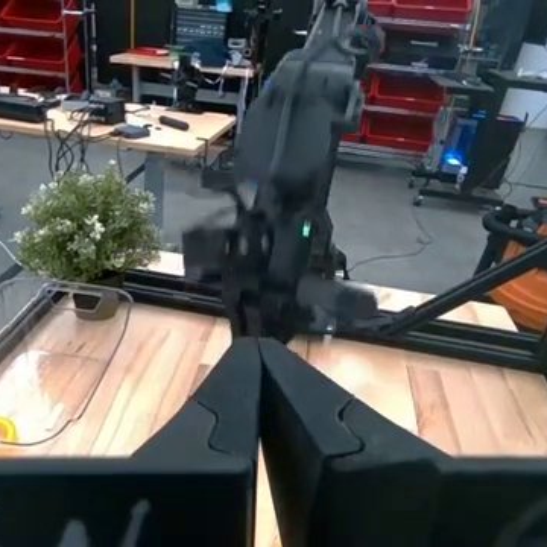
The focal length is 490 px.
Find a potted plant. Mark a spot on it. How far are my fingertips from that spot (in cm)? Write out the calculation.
Where the fingertips would meet: pixel (259, 363), depth ~ 11.0 cm
Potted plant: pixel (90, 237), depth ~ 62.1 cm
Forward = object depth - fingertip depth = 62.1 - 11.0 = 51.1 cm
Right of the fingertips ~ -16.6 cm
Down from the fingertips ~ -7.0 cm
Straight-line distance = sqrt(forward**2 + right**2 + down**2) = sqrt(51.1**2 + (-16.6)**2 + (-7.0)**2) = 54.2 cm
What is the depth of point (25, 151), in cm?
406.6
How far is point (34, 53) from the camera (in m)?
4.507
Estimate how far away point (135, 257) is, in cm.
66.8
